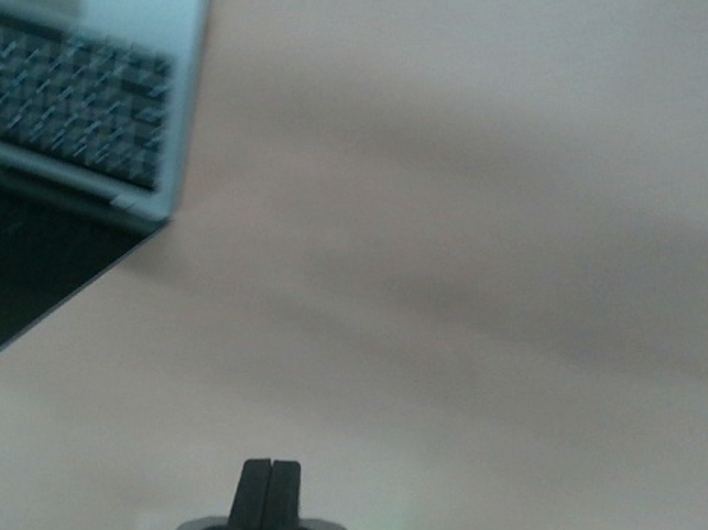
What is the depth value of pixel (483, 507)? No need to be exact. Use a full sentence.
The z-distance from the camera to pixel (483, 507) is 517 millimetres.
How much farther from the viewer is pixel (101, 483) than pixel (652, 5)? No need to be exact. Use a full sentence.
Pixel (101, 483) is more remote from the camera than pixel (652, 5) by 244 millimetres.
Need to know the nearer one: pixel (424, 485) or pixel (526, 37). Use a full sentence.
Of pixel (424, 485) and pixel (526, 37), the lower depth value goes to pixel (526, 37).
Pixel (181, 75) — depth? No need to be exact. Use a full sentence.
Measured from the camera, pixel (181, 75) is 396 millimetres away.
